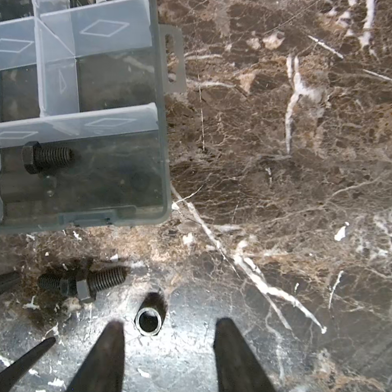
Measured left/right from the fingertips, the black nut near (149, 319) sits 17 mm left.
Only counting the approach direction, the black nut near (149, 319) is forward of the fingertip plane by 78 mm.
